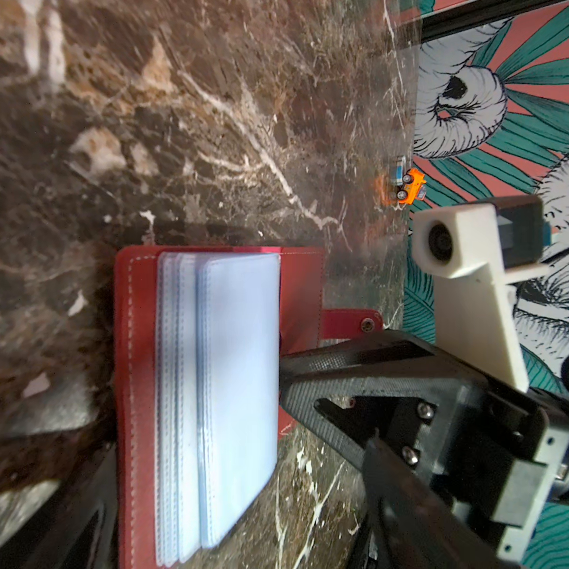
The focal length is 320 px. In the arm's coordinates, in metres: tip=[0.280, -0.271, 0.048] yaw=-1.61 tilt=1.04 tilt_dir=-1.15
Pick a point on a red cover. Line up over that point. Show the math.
Red cover: pixel (138, 259)
Spot straight below the gripper: (201, 440)
Offset right in the image ≈ -0.017 m
Offset up in the image ≈ 0.055 m
Image right, in the arm's axes = (cos(yaw), sin(yaw)) = (cos(-1.61), sin(-1.61)) = (-0.039, -0.999)
Image up, in the arm's axes = (-sin(yaw), cos(yaw)) = (0.999, -0.039)
Move = offset right · image right + offset up · image up = -0.017 · (-0.039, -0.999) + 0.055 · (0.999, -0.039) = (0.056, 0.015) m
Target = tip + move = (0.280, -0.271) + (0.056, 0.015) = (0.336, -0.256) m
Distance to move = √(0.056² + 0.015²) = 0.058 m
Lined up already (within 0.02 m)? 0.058 ≥ 0.02, so no
